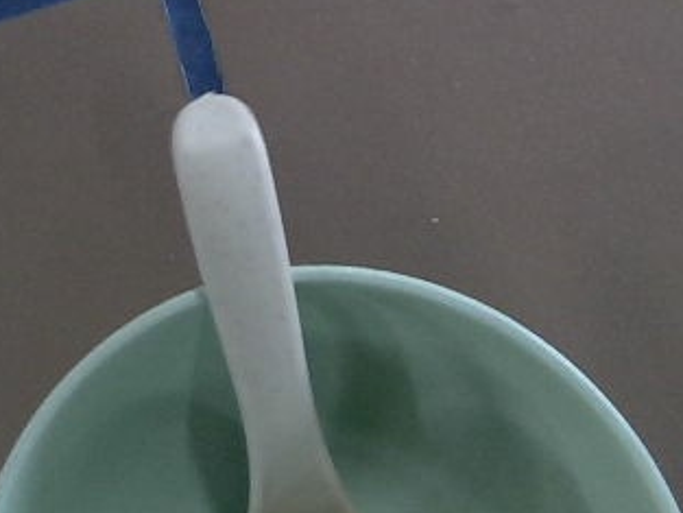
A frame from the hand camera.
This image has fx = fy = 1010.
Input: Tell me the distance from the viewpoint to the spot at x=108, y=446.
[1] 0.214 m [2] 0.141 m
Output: [1]
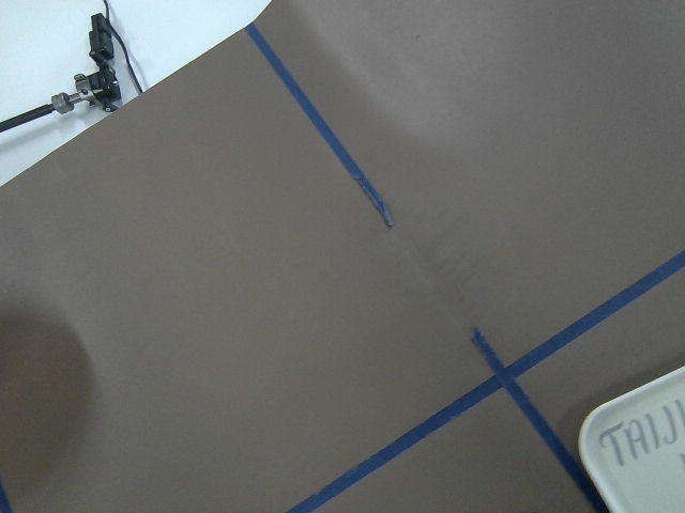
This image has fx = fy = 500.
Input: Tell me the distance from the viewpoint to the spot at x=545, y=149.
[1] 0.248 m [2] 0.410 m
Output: [2]
